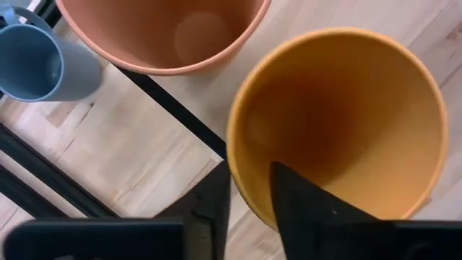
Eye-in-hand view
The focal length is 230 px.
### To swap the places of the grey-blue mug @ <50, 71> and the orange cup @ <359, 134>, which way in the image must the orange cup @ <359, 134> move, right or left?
Left.

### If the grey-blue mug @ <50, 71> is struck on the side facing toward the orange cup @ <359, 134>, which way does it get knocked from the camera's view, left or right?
Left.

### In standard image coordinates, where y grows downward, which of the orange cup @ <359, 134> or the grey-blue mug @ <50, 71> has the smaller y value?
The grey-blue mug.

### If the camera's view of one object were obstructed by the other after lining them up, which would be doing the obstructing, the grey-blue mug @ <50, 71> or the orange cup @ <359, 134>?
The orange cup.

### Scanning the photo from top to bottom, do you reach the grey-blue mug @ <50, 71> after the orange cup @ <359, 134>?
No.

